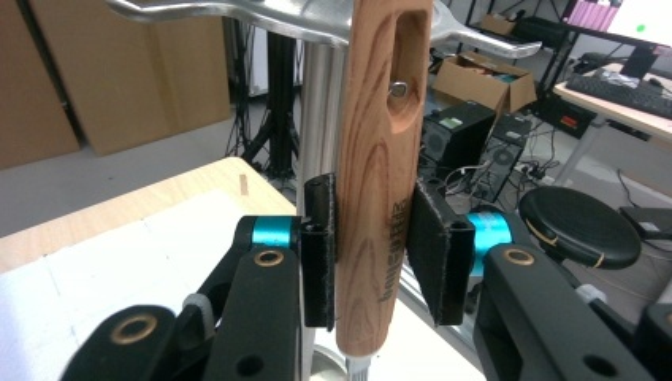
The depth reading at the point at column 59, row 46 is 1.4 m.
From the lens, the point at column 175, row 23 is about 1.6 m away.
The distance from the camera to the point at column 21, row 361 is 0.4 m.
